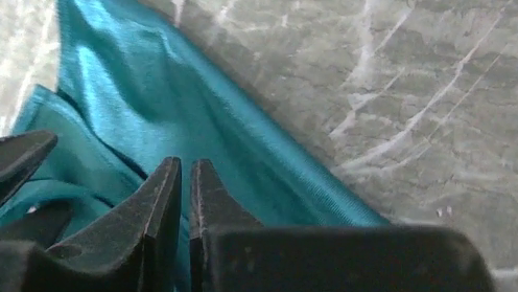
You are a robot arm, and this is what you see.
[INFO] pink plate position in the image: can't see any pink plate
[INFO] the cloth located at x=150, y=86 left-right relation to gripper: left
